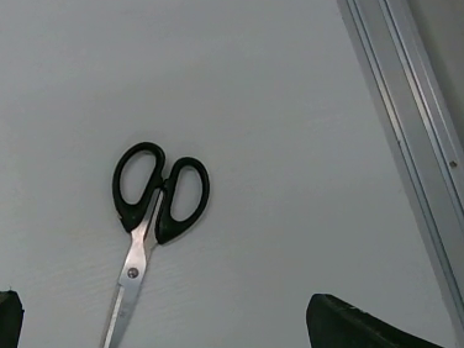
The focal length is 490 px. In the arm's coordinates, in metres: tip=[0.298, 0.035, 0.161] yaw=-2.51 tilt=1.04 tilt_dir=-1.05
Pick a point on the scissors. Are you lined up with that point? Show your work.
Scissors: at (136, 216)
Spot straight below the gripper: (117, 314)
Offset right in the image: about 0.012 m
Offset up in the image: about 0.063 m
Image right, in the arm's axes = (cos(yaw), sin(yaw)) = (cos(-2.51), sin(-2.51)) = (-0.807, -0.590)
Image up, in the arm's axes = (-sin(yaw), cos(yaw)) = (0.590, -0.807)
Move = offset right * image right + offset up * image up = 0.012 * (-0.807, -0.590) + 0.063 * (0.590, -0.807) = (0.027, -0.058) m
Goal = tip + move = (0.298, 0.035) + (0.027, -0.058) = (0.325, -0.023) m
Distance to move = sqrt(0.027^2 + (-0.058)^2) = 0.064 m
Lined up (within 0.02 m)? 0.064 >= 0.02, so no
